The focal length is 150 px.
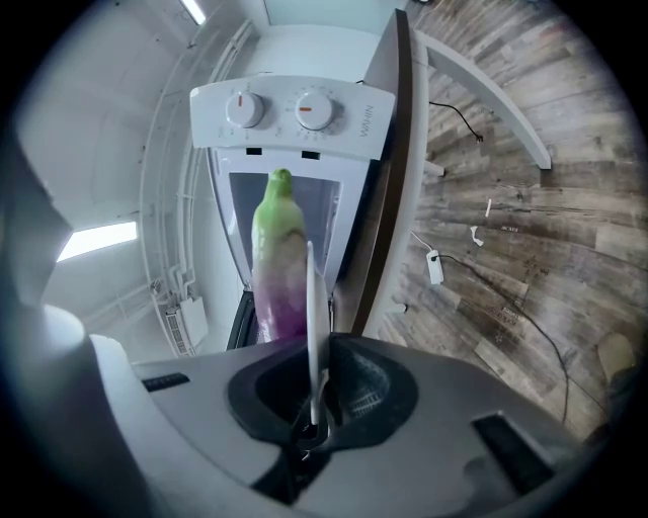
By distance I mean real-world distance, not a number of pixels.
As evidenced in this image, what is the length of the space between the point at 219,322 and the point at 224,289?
0.914 metres

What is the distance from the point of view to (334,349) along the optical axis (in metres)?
0.092

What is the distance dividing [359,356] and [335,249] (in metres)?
0.227

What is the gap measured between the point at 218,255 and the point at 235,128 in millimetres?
2902

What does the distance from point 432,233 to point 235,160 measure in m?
1.199

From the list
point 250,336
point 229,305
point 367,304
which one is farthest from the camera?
point 229,305

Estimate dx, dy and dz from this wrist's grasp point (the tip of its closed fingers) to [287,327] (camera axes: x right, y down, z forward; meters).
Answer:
(-0.021, -0.001, -0.002)

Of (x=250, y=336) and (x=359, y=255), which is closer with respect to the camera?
(x=359, y=255)

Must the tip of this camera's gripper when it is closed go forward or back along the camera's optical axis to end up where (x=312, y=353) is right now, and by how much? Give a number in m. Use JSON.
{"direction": "back", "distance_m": 0.025}

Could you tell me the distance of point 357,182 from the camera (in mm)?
205

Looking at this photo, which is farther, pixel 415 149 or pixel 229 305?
pixel 229 305

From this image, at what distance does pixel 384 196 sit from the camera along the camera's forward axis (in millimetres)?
183

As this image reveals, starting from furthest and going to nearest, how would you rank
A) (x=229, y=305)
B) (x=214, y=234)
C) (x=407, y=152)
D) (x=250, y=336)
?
(x=229, y=305) > (x=214, y=234) > (x=250, y=336) > (x=407, y=152)

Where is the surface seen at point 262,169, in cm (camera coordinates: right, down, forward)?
(-8.9, -12.4, 19.3)

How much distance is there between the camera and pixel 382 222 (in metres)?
0.192

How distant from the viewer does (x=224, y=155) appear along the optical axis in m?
0.174

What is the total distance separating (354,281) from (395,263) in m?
0.077

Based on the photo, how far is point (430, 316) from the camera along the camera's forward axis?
87.6 centimetres

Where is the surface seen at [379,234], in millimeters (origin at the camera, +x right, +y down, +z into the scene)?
(73, -29, 198)

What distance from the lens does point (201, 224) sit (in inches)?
87.35

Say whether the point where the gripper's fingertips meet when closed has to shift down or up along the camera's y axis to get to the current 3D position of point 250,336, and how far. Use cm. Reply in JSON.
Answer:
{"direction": "down", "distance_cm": 13.5}

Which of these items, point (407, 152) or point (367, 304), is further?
point (367, 304)

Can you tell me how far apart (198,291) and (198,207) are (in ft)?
5.454

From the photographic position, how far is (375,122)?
12.9 centimetres

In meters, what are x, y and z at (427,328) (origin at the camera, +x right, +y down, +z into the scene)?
(0.712, 0.502, 0.881)

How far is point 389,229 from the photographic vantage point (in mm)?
195

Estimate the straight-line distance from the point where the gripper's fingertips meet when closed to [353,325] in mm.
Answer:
165
